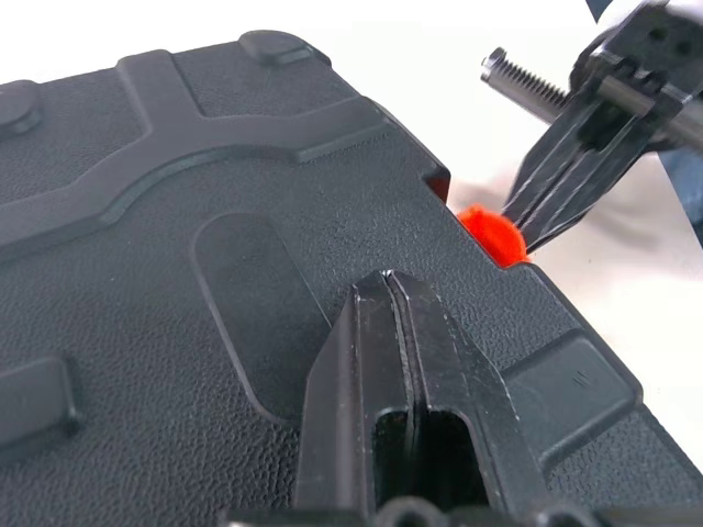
Comparing point (221, 184) with point (112, 73), the nearer to the camera is point (221, 184).
Point (221, 184) and point (174, 422) are 6.4 cm apart.
The z-distance from the camera to point (254, 74) is 15.0 cm.
Seen from the camera, point (410, 137) lies at a depth of 13.5 cm.
The picture puts point (174, 422) at a depth of 8.3 cm.
The estimated depth of point (166, 126) from the camera is 12.9 cm.
